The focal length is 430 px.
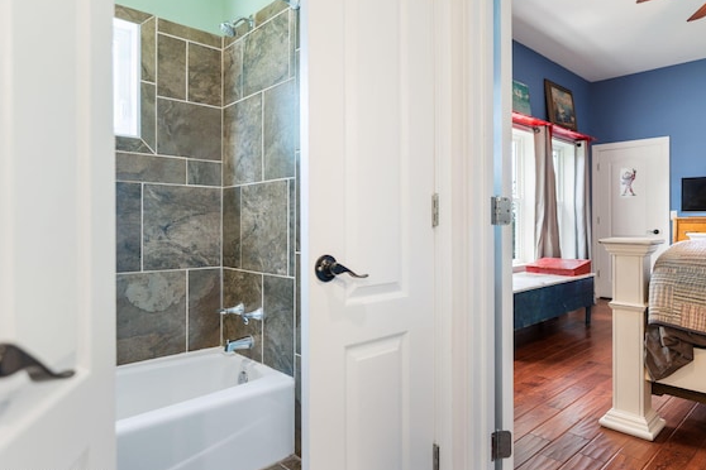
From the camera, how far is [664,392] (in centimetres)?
207

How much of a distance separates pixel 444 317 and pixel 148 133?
1878mm

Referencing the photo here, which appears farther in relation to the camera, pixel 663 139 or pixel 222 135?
pixel 663 139

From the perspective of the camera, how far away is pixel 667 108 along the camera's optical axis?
506 cm

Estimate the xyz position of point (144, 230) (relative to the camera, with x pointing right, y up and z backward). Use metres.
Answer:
(-1.10, 0.02, -2.33)

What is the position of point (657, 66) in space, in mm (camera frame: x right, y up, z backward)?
(3710, 2060, -5043)

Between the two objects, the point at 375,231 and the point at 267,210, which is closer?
the point at 375,231

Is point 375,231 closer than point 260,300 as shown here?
Yes

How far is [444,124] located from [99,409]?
1.12 metres

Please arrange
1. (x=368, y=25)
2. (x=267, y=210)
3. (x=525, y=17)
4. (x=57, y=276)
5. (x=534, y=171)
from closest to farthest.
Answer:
1. (x=57, y=276)
2. (x=368, y=25)
3. (x=267, y=210)
4. (x=525, y=17)
5. (x=534, y=171)

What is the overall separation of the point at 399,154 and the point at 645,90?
5.58m

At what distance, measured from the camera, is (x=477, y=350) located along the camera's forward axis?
1.34 metres

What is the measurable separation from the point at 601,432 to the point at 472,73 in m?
1.92

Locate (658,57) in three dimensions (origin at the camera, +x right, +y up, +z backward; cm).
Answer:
(351, 204, -475)

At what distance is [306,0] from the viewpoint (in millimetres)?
1025

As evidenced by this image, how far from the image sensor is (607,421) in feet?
7.10

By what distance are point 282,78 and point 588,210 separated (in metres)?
4.74

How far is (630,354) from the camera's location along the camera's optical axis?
2106 mm

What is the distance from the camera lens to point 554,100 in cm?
483

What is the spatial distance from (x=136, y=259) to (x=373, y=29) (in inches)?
70.0

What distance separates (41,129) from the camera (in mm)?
497

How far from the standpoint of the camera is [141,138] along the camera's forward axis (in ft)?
7.57

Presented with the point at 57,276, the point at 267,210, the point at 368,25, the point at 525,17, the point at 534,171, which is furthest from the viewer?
the point at 534,171
